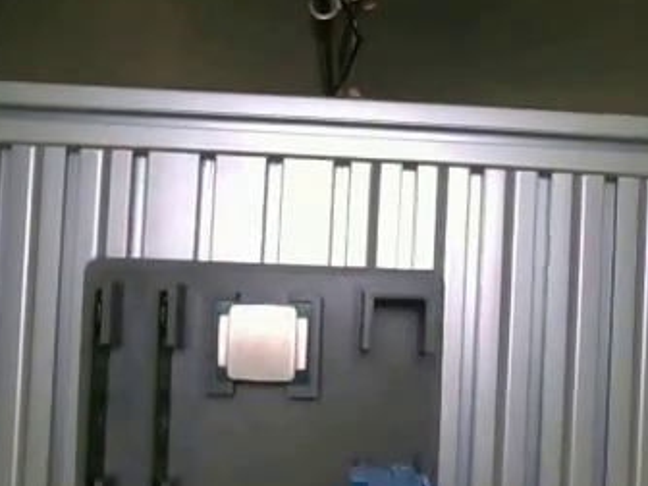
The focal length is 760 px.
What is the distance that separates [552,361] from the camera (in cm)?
43.4

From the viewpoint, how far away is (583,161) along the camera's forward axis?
0.453 m

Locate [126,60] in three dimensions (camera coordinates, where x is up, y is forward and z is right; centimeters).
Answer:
(30.3, 133.8, -33.2)

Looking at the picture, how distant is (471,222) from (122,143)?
209 millimetres

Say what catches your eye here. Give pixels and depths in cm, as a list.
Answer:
- small square CPU chip (263, 342): 41.7 cm

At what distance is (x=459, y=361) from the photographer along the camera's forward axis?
1.426 ft

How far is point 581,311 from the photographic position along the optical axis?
17.28 inches

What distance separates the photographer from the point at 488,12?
4.384ft

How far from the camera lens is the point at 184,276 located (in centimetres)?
43.8

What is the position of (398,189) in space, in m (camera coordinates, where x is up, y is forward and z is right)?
(0.030, 0.452, 0.044)

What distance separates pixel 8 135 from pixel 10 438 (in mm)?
176

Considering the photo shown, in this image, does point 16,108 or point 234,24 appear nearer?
point 16,108

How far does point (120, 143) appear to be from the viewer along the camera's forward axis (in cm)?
45.7

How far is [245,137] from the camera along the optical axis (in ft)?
1.501

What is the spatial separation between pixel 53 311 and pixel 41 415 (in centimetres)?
6.0

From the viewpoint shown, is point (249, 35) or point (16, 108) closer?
point (16, 108)

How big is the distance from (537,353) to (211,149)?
22.6 centimetres

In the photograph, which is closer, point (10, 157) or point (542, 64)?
point (10, 157)
